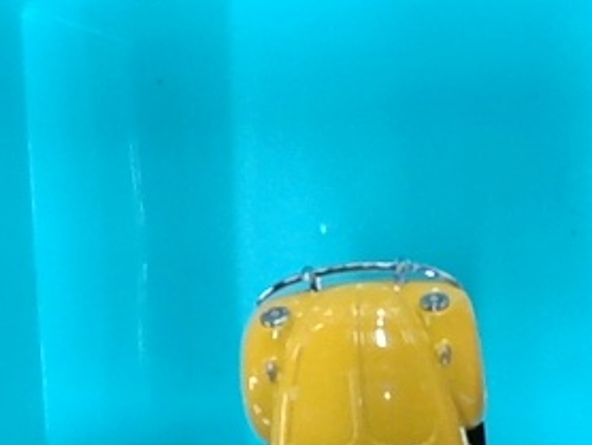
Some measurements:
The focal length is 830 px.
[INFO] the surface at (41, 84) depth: 406 mm
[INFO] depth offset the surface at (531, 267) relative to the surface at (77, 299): -84 mm
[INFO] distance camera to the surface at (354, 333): 150 mm
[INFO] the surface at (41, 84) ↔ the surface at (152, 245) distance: 92 mm
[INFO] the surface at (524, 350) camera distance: 321 mm
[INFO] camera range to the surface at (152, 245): 387 mm
